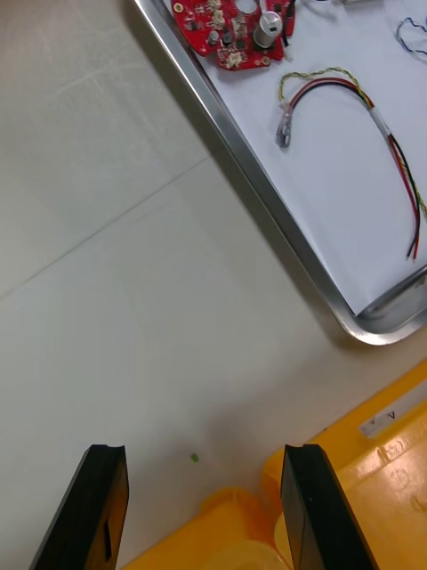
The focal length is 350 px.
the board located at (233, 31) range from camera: 9.6 in.
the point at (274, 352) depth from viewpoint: 11.0 in.
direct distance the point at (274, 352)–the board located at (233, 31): 9.3 in.
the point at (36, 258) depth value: 10.1 in.
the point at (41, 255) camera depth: 10.1 in.
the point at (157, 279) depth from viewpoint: 10.4 in.
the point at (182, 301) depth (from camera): 10.6 in.
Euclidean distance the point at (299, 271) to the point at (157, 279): 4.3 in.
